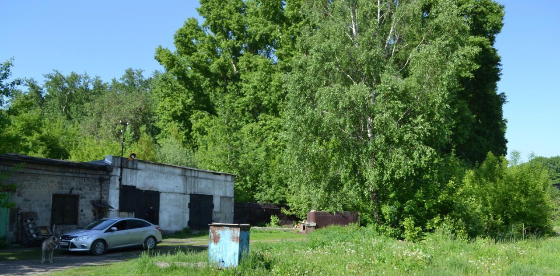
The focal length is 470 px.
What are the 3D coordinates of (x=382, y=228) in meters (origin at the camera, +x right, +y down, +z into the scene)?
(4.46, 3.95, 20.31)

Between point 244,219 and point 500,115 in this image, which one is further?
point 500,115

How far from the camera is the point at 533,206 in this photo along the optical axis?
2542cm

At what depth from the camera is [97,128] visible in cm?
5875

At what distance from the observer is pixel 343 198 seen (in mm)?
25109

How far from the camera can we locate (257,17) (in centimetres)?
4606

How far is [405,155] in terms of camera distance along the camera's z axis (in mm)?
21078

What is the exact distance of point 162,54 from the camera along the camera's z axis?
46969 millimetres

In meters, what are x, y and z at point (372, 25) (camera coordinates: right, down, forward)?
(5.00, -6.07, 25.16)

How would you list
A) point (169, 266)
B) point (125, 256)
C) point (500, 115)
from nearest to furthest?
point (169, 266)
point (125, 256)
point (500, 115)

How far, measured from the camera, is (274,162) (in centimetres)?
3662

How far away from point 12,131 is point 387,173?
28.3 metres

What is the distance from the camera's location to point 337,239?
17922mm

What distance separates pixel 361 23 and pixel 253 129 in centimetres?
1810

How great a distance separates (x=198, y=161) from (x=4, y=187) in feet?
65.3

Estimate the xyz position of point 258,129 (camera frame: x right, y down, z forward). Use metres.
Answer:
(-1.90, -0.78, 41.72)

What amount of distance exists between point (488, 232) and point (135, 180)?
731 inches

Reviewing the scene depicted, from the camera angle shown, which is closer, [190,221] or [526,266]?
[526,266]

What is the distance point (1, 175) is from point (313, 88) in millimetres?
15428

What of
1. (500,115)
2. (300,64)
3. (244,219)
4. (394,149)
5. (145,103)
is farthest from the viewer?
(145,103)

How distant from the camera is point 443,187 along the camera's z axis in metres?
21.2

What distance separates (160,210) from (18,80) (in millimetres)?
11524
